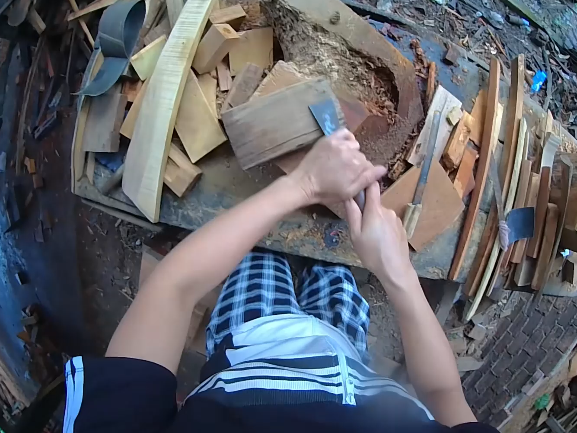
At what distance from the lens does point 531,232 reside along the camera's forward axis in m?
0.542

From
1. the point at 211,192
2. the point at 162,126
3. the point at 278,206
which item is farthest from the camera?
the point at 211,192

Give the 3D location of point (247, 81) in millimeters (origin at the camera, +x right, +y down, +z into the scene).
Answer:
(-84, -257, 460)

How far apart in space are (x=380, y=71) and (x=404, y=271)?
36.2 centimetres

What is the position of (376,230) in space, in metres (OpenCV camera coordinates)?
(0.113, 0.019, 0.330)

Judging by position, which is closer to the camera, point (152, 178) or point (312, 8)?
point (312, 8)

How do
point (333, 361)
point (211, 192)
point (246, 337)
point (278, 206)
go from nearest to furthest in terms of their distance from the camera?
point (333, 361)
point (278, 206)
point (246, 337)
point (211, 192)

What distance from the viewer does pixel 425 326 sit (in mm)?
289

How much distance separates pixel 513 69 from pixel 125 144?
1.159 meters

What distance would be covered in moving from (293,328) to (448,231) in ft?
1.695

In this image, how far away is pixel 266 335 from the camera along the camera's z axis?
15.06 inches

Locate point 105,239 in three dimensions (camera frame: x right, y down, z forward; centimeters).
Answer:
(-104.4, 13.2, 124.2)

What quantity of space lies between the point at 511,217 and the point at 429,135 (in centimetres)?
36.1

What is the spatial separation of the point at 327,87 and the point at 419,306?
0.351m

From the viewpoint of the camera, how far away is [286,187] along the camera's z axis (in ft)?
1.142

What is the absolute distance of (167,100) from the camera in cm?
47.7

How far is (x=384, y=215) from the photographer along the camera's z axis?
0.338 metres

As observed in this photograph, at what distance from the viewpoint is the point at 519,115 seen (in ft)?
1.694

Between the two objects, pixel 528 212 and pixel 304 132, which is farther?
pixel 528 212

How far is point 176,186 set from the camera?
553 millimetres

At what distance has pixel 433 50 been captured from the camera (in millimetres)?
531

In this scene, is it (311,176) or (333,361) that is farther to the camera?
(311,176)

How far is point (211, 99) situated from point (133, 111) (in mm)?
186
